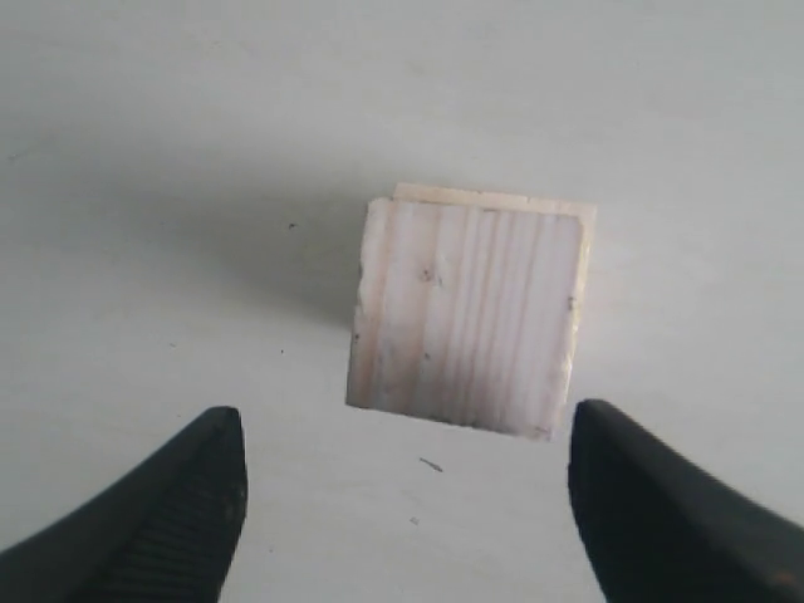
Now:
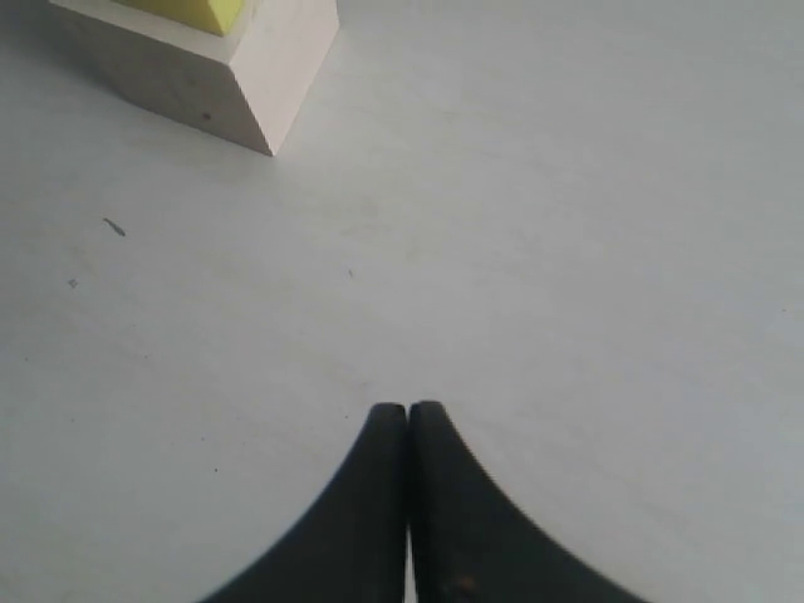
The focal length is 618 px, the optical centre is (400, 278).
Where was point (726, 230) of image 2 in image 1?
out of view
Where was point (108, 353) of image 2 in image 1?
[467, 576]
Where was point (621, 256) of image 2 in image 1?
out of view
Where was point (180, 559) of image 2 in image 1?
out of view
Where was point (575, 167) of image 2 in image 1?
out of view
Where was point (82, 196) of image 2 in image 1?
[392, 442]
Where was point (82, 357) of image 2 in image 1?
[446, 582]
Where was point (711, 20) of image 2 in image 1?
out of view
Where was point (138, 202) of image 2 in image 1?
[443, 439]
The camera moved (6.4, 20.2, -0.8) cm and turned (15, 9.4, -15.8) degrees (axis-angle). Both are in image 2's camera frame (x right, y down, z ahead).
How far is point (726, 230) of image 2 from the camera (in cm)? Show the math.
Match in image 1: out of view, so can't triangulate
Estimated depth ≈ 29.6 cm
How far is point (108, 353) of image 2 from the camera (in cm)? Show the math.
Match in image 1: (467, 576)
Lens distortion: small
Without the rotation = (467, 576) rotated by (-15, -9.4, 15.8) degrees = (243, 806)
Parallax in y = 806 − 353 = 453 px
Pixels from centre = 806 − 278 = 528 px
Depth = (focal length × move down − pixels from centre × move ahead) / parallax = (618 × 20.2 − 528 × (-0.8)) / 453 = (12483.6 − (-422.4)) / 453 = 12906 / 453 = 28.5 cm
